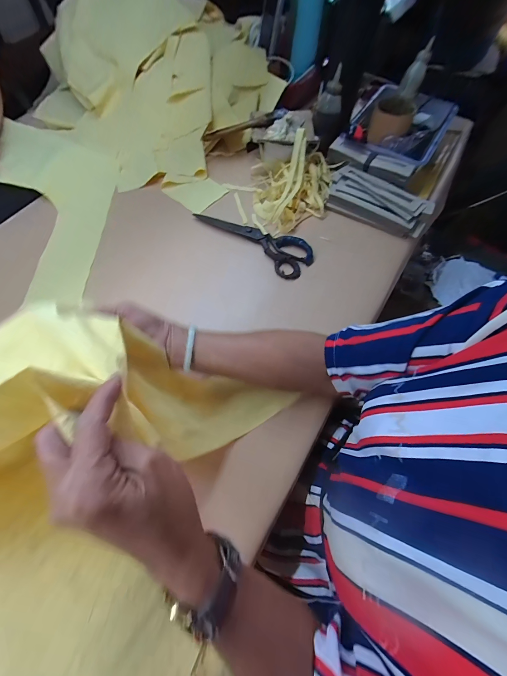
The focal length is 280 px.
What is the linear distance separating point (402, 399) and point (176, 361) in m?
0.233

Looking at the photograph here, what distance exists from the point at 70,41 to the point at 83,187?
29.0 centimetres

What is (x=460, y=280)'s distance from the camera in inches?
25.12

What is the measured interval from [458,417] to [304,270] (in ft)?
1.110

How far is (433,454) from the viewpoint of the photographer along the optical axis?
0.192 m

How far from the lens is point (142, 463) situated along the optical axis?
0.159 metres

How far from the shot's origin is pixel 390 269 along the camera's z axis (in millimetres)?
462

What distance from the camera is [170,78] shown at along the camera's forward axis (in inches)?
22.85

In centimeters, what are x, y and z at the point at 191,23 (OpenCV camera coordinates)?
(-12.6, -63.3, 55.5)

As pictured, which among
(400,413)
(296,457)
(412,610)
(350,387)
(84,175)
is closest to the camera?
(412,610)

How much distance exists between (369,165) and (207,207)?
1.043 ft

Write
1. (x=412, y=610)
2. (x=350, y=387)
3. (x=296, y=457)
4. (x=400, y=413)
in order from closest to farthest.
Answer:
(x=412, y=610) → (x=400, y=413) → (x=350, y=387) → (x=296, y=457)

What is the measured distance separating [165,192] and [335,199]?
0.331 m

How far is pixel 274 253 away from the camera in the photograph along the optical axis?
18.97 inches

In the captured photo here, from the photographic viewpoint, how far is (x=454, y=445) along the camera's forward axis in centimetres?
18.1

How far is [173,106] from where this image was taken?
0.579 m

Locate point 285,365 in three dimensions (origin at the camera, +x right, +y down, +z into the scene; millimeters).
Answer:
(37, 32, 318)

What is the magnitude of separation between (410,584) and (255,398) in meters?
0.249

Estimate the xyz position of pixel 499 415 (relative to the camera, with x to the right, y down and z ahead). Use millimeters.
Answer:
(147, 46, 164)

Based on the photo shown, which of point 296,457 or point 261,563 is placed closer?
point 296,457

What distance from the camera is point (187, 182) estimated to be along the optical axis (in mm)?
553

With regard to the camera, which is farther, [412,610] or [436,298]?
[436,298]
